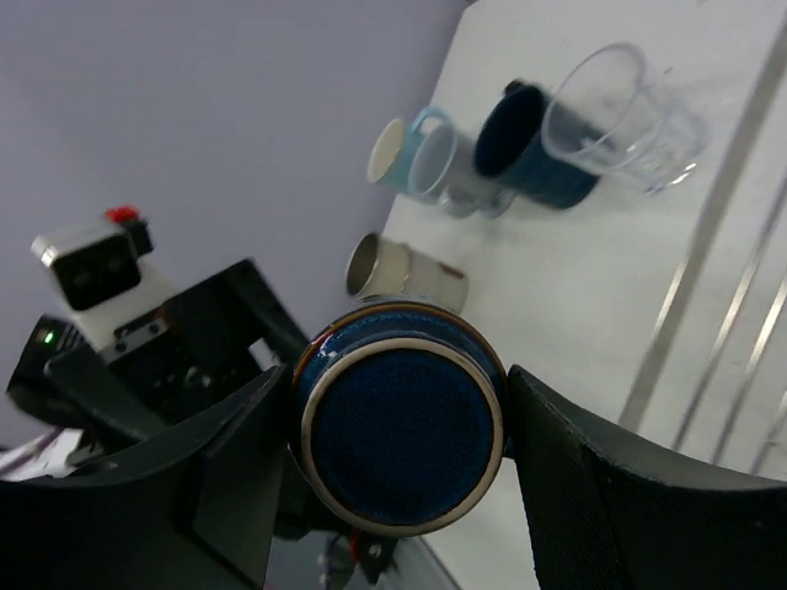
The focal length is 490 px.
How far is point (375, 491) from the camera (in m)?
0.12
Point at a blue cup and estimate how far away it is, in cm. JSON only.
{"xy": [397, 144], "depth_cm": 56.2}
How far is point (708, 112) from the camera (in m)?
0.35
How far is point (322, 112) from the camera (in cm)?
77.5
